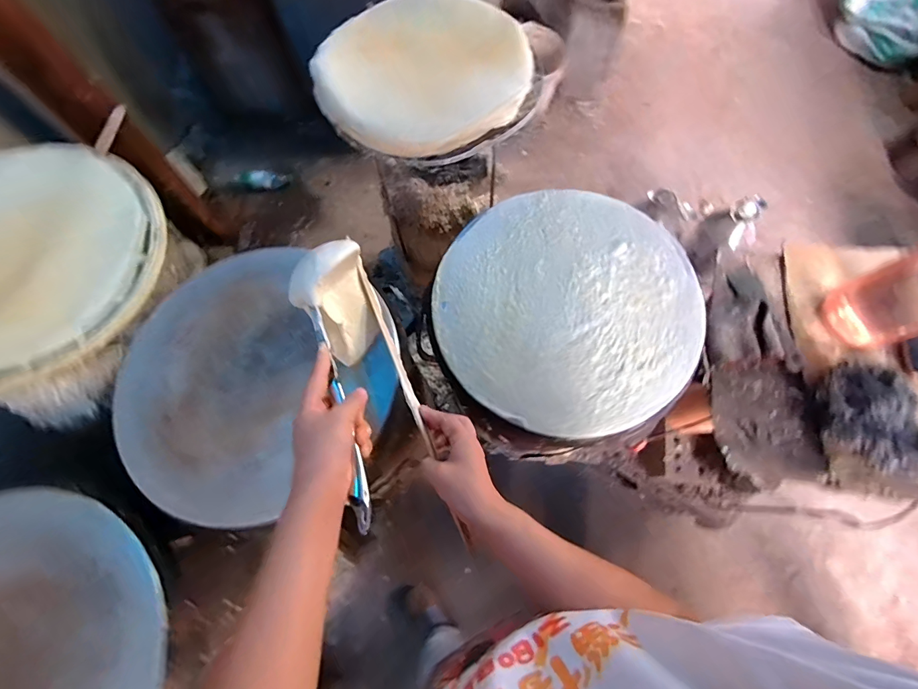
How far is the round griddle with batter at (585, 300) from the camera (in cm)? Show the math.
Edge pixels: (430, 314), (705, 314)
True span ≈ 39.1 cm
Span in pixels = 705 - 430 = 275 px
Focal length ≈ 410 px
Distance from the camera = focal length × true span / span in pixels = 410 × 39.1 / 275 = 58.3 cm
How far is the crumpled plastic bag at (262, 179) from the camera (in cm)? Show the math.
Edge pixels: (234, 180), (290, 180)
True span ≈ 22.5 cm
Span in pixels = 290 - 234 = 56 px
Distance from the camera = focal length × true span / span in pixels = 410 × 22.5 / 56 = 164.7 cm
